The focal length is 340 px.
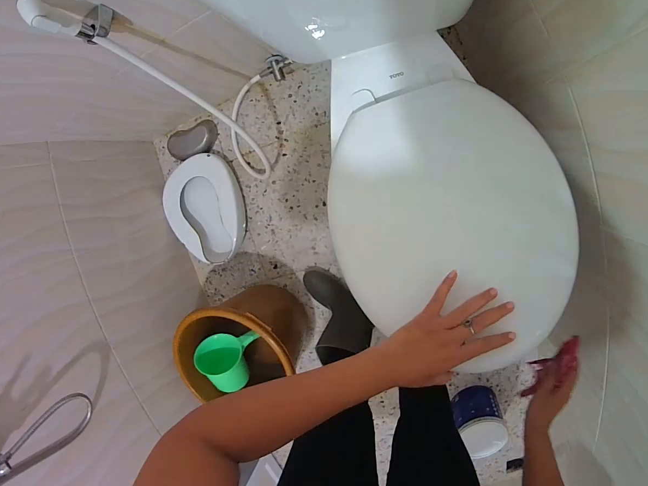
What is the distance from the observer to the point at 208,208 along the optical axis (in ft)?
3.299

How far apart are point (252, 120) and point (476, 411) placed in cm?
113.0

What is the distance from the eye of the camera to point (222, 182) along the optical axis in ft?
3.228

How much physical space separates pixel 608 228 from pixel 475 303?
10.89 inches

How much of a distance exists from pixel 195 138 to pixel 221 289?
511 millimetres

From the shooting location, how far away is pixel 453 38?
781 mm

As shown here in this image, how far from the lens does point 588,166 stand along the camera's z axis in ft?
1.269

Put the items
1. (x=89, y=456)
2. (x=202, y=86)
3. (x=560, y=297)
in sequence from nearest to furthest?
1. (x=560, y=297)
2. (x=89, y=456)
3. (x=202, y=86)

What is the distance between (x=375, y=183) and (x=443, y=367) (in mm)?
265

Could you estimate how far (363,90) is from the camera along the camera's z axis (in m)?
0.524

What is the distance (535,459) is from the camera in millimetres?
338

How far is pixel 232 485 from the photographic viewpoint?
25.5 cm

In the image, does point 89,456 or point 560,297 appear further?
point 89,456

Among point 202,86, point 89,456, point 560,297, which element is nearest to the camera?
point 560,297

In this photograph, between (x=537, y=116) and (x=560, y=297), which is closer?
(x=560, y=297)

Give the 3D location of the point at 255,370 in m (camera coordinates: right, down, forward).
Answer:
(-0.205, 0.374, 0.930)

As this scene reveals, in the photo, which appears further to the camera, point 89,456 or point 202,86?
point 202,86

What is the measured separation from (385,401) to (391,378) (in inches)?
32.79

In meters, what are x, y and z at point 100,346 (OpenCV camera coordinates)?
(-0.538, 0.242, 0.647)

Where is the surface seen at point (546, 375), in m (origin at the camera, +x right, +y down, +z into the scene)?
(0.363, 0.217, 0.429)

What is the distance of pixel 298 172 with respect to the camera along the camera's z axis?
97.4cm

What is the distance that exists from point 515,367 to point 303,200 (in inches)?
35.74

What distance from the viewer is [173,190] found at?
40.32 inches
